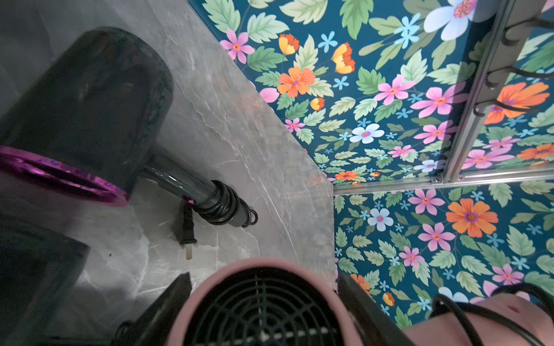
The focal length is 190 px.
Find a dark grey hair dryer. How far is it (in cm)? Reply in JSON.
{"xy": [79, 129], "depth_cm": 11.4}
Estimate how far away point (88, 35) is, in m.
0.132
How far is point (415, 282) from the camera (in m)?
0.663
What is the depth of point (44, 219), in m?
0.143
